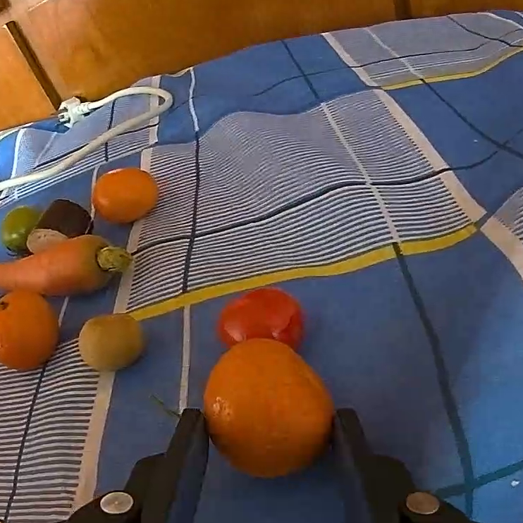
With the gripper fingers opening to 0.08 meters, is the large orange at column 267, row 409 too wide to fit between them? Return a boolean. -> false
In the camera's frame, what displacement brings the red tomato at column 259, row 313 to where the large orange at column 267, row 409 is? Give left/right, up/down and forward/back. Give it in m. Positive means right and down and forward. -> (+0.003, +0.024, -0.042)
